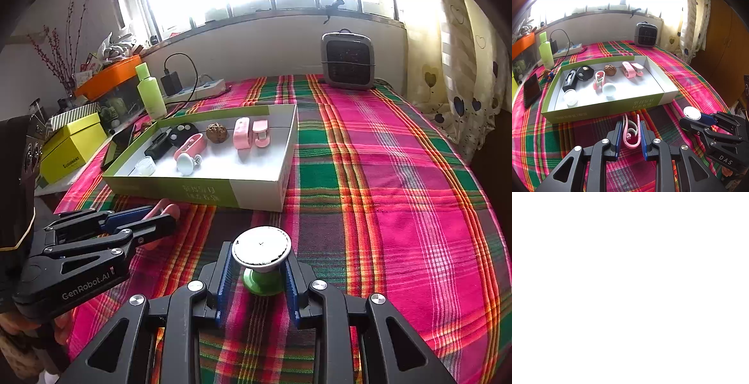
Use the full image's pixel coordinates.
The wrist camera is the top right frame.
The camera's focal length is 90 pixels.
The spot at pixel (701, 87) — depth?
approx. 9.3 in
What's the distance from my viewpoint to the spot at pixel (637, 110)?
approx. 6.2 in
More than 3 in between the camera and the spot at pixel (639, 171)? (Y/N)
Y
Tell me if the spot at pixel (626, 38) is farther away than the spot at pixel (671, 115). (Y/N)
Y
Find the depth of the spot at pixel (580, 58).
approx. 10.6 in
Depth reading at the spot at pixel (574, 127)?
approx. 4.8 in
What's the as-the-crow-flies distance from the spot at pixel (637, 110) to the spot at pixel (671, 115)?
approx. 2.6 in
